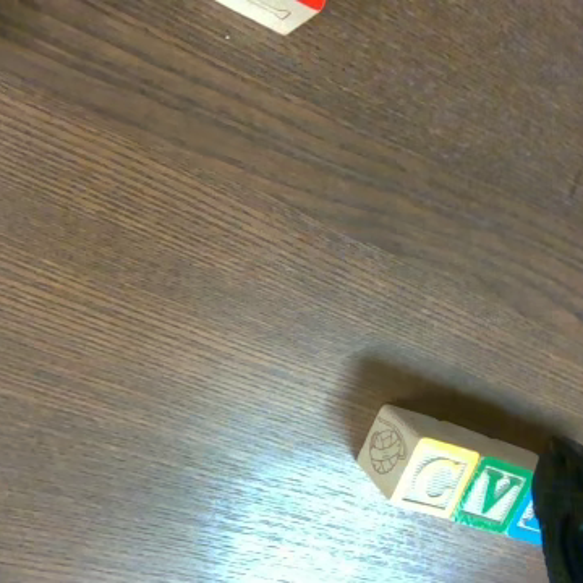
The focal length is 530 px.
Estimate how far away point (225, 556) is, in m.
0.223
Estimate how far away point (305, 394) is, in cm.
21.4
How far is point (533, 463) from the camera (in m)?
0.088
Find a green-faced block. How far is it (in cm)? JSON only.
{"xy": [502, 480], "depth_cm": 21.0}
